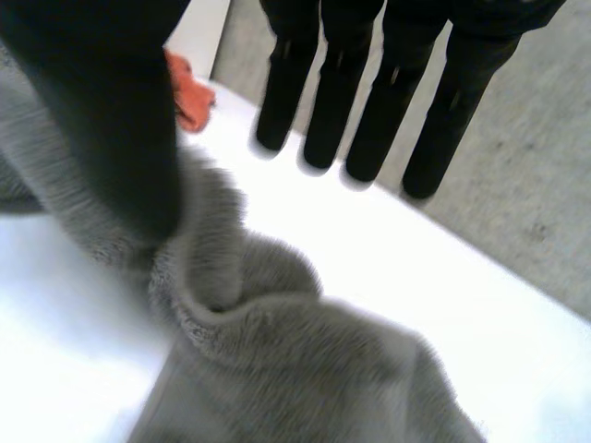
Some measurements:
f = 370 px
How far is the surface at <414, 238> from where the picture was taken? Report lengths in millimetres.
Approximately 506 millimetres.
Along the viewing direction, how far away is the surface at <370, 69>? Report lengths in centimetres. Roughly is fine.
Approximately 64 centimetres.
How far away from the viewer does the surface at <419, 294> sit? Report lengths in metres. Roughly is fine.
Approximately 0.37 metres.
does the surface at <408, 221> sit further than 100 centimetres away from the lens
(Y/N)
N.
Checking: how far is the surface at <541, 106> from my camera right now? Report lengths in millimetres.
Approximately 494 millimetres.
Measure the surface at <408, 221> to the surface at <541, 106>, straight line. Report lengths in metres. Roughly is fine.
Approximately 0.24 metres.
